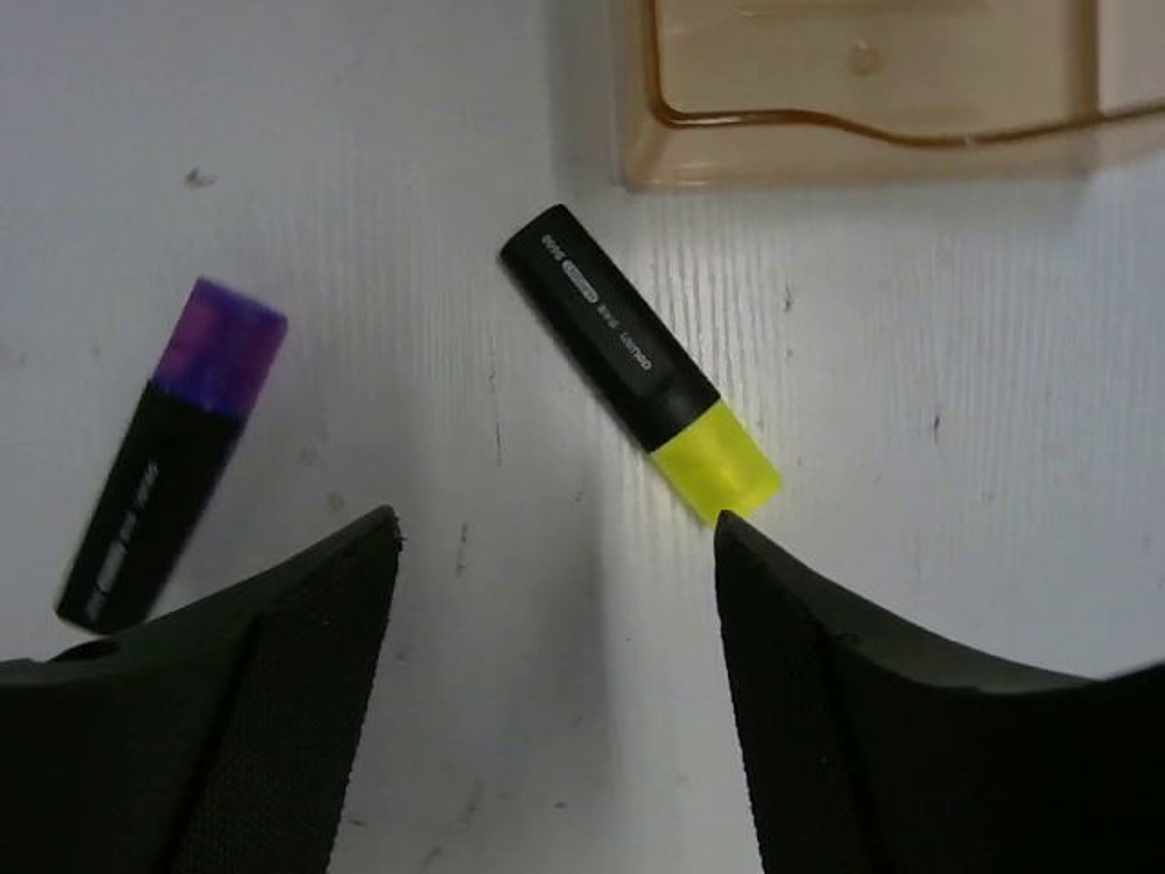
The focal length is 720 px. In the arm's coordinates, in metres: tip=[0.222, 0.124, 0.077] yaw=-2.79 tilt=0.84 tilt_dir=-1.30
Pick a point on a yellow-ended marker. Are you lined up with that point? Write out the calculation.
Yellow-ended marker: at (674, 410)
Where the gripper would land if lowered straight down: (541, 489)
Gap right in the image: about 0.038 m
Gap up in the image: about 0.024 m
Image right, in the arm's axes = (cos(yaw), sin(yaw)) = (cos(-2.79), sin(-2.79)) = (-0.939, -0.344)
Image up, in the arm's axes = (-sin(yaw), cos(yaw)) = (0.344, -0.939)
Move = gap right * image right + gap up * image up = 0.038 * (-0.939, -0.344) + 0.024 * (0.344, -0.939) = (-0.027, -0.036) m
Target = tip + move = (0.222, 0.124) + (-0.027, -0.036) = (0.195, 0.088) m
Distance to move = sqrt((-0.027)^2 + (-0.036)^2) = 0.045 m
Lined up (within 0.02 m)? 0.045 >= 0.02, so no
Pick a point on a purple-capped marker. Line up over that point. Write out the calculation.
Purple-capped marker: at (201, 396)
Where the gripper would land if lowered straight down: (541, 489)
Gap right in the image: about -0.093 m
Gap up in the image: about 0.027 m
Image right, in the arm's axes = (cos(yaw), sin(yaw)) = (cos(-2.79), sin(-2.79)) = (-0.939, -0.344)
Image up, in the arm's axes = (-sin(yaw), cos(yaw)) = (0.344, -0.939)
Move = gap right * image right + gap up * image up = -0.093 * (-0.939, -0.344) + 0.027 * (0.344, -0.939) = (0.097, 0.007) m
Target = tip + move = (0.222, 0.124) + (0.097, 0.007) = (0.319, 0.131) m
Distance to move = sqrt(0.097^2 + 0.007^2) = 0.097 m
Lined up before moving (within 0.02 m)? 0.097 >= 0.02, so no
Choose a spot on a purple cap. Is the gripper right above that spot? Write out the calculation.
Purple cap: at (224, 341)
Where the gripper would land if lowered straight down: (541, 489)
Gap right in the image: about -0.087 m
Gap up in the image: about 0.042 m
Image right, in the arm's axes = (cos(yaw), sin(yaw)) = (cos(-2.79), sin(-2.79)) = (-0.939, -0.344)
Image up, in the arm's axes = (-sin(yaw), cos(yaw)) = (0.344, -0.939)
Move = gap right * image right + gap up * image up = -0.087 * (-0.939, -0.344) + 0.042 * (0.344, -0.939) = (0.096, -0.010) m
Target = tip + move = (0.222, 0.124) + (0.096, -0.010) = (0.318, 0.114) m
Distance to move = sqrt(0.096^2 + (-0.010)^2) = 0.097 m
Lined up (within 0.02 m)? 0.097 >= 0.02, so no
